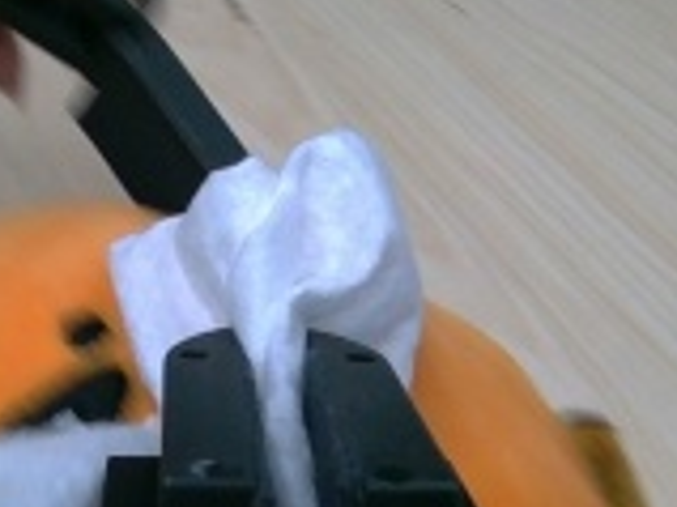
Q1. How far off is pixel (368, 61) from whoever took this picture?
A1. Looks like 35.2 centimeters.

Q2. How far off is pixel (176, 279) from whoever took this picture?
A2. Looks like 11.7 centimeters.

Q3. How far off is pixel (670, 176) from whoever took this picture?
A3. Looks like 32.5 centimeters.

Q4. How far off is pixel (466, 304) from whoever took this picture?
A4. Looks like 27.0 centimeters.

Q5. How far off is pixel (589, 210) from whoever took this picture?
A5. Looks like 30.7 centimeters.

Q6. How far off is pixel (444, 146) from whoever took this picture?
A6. Looks like 32.1 centimeters.

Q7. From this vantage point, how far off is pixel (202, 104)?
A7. Looks like 15.2 centimeters.

